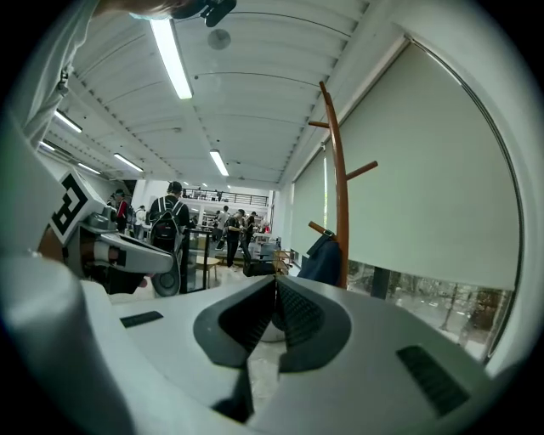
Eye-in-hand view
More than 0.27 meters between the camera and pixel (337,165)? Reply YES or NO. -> YES
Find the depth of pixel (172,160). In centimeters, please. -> 294.3 centimeters
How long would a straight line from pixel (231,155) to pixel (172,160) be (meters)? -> 1.848 meters
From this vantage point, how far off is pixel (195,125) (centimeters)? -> 184.5 centimeters
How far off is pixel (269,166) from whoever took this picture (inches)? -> 131.6 inches
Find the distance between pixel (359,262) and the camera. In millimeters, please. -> 1021 millimeters
